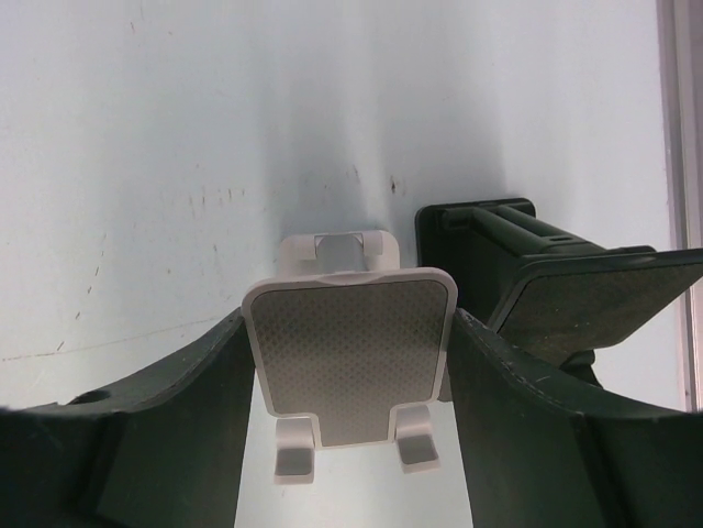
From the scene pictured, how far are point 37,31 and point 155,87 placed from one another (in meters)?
0.06

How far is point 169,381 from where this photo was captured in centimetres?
8.4

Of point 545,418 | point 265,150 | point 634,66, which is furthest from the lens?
point 634,66

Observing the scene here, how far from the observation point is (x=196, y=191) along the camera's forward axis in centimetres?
23.6

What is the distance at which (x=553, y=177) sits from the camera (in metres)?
0.26

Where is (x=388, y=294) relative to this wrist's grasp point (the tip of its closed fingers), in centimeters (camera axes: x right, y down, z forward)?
(1.1, -0.9, -2.0)

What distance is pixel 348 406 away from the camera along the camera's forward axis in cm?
16.1

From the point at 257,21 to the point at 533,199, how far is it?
187 mm

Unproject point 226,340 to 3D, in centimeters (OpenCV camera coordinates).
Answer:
(-3.3, 1.9, 11.0)

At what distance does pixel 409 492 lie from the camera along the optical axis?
261 millimetres

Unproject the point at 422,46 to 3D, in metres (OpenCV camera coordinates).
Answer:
(0.038, -0.125, 0.243)

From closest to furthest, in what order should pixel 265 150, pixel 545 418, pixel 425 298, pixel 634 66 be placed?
pixel 545 418
pixel 425 298
pixel 265 150
pixel 634 66

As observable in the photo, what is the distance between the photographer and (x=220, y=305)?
9.51 inches

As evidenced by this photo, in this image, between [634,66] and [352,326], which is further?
[634,66]

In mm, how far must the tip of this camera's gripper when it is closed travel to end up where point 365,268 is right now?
89

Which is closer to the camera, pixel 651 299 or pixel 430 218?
pixel 651 299

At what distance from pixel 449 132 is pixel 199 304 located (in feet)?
0.57

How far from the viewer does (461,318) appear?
128mm

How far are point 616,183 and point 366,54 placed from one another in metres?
0.17

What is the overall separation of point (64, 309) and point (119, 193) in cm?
7.1

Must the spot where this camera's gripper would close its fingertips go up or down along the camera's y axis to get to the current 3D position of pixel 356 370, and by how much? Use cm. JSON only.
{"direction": "down", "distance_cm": 1.9}

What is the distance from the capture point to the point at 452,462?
262 mm

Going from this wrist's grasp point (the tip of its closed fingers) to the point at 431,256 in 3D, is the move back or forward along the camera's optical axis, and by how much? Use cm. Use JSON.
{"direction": "forward", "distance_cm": 9.4}

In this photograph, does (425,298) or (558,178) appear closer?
(425,298)

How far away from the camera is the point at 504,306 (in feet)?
0.47

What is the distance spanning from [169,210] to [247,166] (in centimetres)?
4.9

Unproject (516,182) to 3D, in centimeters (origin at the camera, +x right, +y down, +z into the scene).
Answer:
(9.6, -5.0, 25.5)
